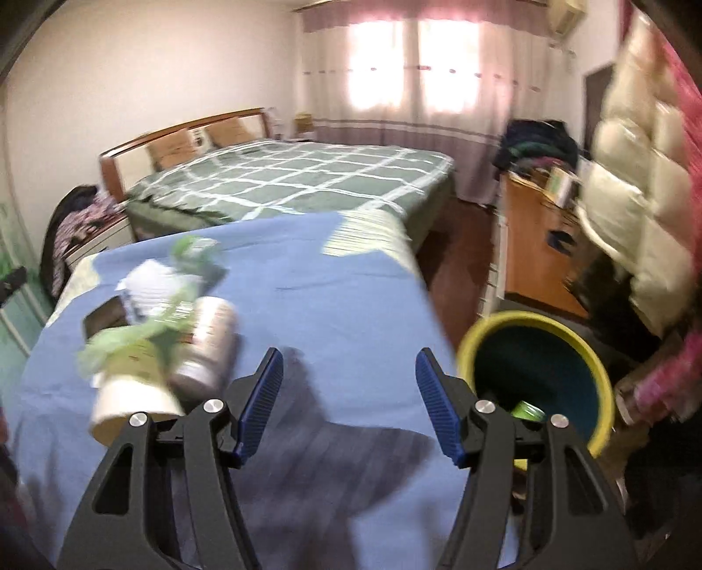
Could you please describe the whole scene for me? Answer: This is a bedroom seen from behind two dark gripper fingers with blue pads, which reach over a surface covered in blue cloth. A few items, including pale containers and crumpled light-green plastic, sit on the left of the cloth, and a bin stands to the right. Behind them are a bed with a green and white checked cover, a bright curtained window, and a long, low cabinet with clothes piled on it.
Please identify which of the spot at pixel (312, 379) and the yellow-rimmed bin seen at (533, 381) is nearest the camera. Answer: spot at pixel (312, 379)
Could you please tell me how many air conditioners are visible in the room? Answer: There is one air conditioner, partly in view high on the wall.
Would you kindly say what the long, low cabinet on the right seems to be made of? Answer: Its brown top seems to be made of wood or a wood-look material.
